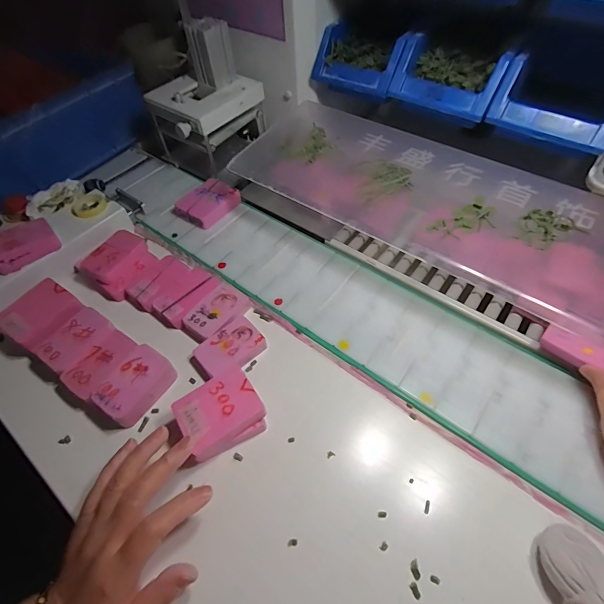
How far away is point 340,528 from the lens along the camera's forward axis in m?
0.32

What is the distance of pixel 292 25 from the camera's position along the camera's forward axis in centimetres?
47.9

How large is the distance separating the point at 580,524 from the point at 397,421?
16.0 centimetres

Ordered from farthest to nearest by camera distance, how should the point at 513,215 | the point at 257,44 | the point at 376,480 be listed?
the point at 257,44, the point at 513,215, the point at 376,480

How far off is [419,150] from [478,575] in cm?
42.1

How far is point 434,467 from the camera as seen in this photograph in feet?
1.11

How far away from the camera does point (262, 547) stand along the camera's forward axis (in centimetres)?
31.5

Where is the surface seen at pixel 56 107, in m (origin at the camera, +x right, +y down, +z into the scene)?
(-0.366, -0.292, 0.543)

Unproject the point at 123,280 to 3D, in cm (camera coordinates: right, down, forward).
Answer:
(-22.0, -2.7, 45.9)

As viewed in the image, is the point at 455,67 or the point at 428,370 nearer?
the point at 428,370

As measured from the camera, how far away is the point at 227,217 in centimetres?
52.4

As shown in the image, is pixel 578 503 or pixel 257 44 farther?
pixel 257 44

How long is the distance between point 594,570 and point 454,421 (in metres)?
0.13

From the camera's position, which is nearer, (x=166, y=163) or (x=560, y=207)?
(x=560, y=207)

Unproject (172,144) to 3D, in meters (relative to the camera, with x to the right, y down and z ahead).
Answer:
(-0.216, -0.265, 0.610)

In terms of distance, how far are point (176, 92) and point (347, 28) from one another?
26.8 cm

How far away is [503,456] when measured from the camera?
33.8cm

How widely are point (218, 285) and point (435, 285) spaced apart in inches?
10.44

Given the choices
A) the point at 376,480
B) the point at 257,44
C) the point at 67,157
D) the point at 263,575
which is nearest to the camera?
the point at 263,575

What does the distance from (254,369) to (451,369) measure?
0.674 feet

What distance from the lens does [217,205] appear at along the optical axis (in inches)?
20.59

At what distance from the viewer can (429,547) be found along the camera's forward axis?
0.31 metres

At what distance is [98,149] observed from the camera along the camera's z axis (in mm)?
621
